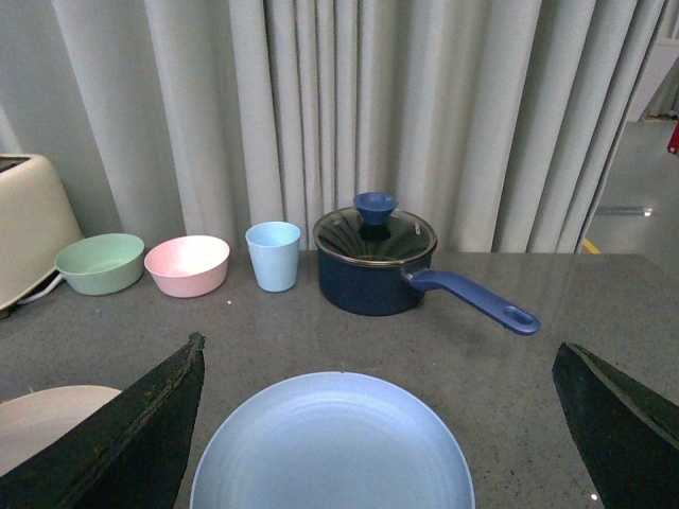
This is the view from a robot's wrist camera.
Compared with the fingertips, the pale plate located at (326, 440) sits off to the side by 21 mm to the left.
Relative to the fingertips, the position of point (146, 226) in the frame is higher.
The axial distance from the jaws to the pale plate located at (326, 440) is 182 mm.
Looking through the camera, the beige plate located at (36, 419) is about 397 mm away.
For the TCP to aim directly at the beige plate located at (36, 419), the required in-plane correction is 297 mm to the left and 261 mm down.
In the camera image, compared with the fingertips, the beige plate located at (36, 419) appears lower.
